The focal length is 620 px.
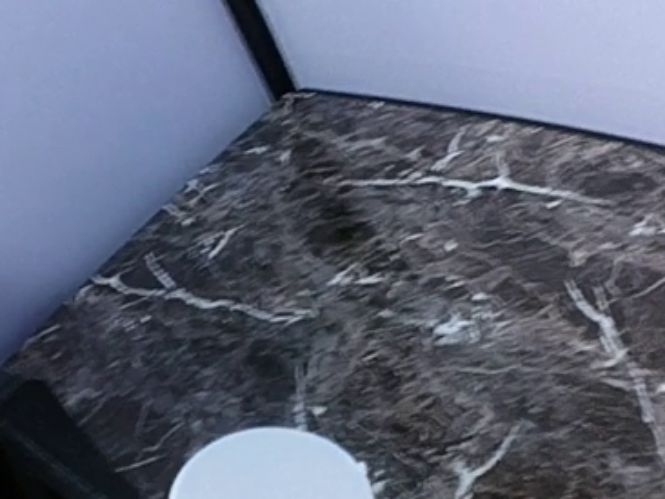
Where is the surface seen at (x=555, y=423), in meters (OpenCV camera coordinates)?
(0.142, 0.108, 0.366)

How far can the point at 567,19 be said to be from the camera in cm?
50.6

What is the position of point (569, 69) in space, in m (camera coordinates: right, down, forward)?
(0.225, -0.168, 0.544)

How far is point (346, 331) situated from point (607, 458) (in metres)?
0.22

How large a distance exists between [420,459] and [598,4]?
1.294ft

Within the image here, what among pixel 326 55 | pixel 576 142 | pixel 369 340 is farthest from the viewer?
pixel 326 55

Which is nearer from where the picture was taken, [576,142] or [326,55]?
[576,142]

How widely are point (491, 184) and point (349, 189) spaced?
0.14 m

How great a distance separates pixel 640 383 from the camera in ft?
1.19

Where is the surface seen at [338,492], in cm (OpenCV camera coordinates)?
(0.1, 2.7, 6.7)

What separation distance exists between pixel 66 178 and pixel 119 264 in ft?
0.38

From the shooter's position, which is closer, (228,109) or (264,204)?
(264,204)

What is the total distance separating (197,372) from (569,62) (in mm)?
434

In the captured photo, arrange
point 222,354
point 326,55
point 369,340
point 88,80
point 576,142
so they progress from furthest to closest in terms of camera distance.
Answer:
point 326,55 → point 88,80 → point 576,142 → point 222,354 → point 369,340

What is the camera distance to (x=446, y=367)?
0.42 metres

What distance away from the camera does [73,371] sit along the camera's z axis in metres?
0.55

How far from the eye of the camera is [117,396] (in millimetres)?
508

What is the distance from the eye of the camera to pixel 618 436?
344mm

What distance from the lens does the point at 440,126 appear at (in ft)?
2.08

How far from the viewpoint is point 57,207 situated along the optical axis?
655mm

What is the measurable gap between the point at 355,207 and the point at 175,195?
0.24 metres

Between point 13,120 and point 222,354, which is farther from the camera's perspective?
point 13,120

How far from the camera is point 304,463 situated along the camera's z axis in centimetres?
7.0
